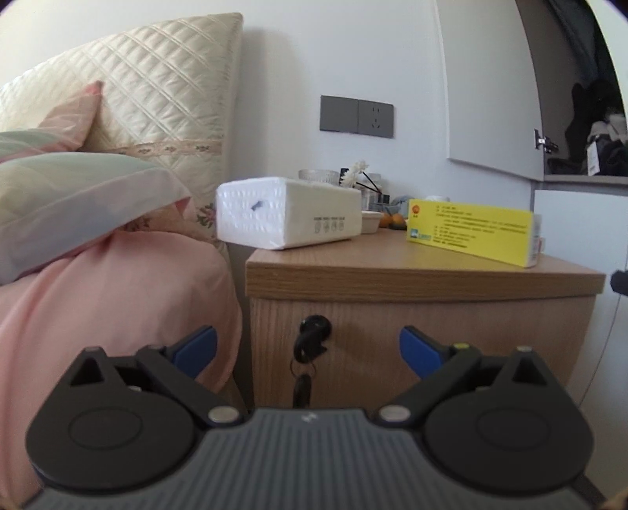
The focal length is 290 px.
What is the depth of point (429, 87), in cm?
59.6
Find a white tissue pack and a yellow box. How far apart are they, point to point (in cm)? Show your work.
White tissue pack: pixel (269, 213), depth ≈ 23.3 cm
Yellow box: pixel (500, 234), depth ≈ 24.1 cm
Difference in the image plane ≈ 22.0 cm
Depth difference = 24.1 - 23.3 = 0.8 cm
Distance = sqrt(difference in the image plane^2 + depth difference^2) = sqrt(22.0^2 + 0.8^2) = 22.0 cm
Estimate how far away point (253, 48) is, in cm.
54.6
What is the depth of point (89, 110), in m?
0.390
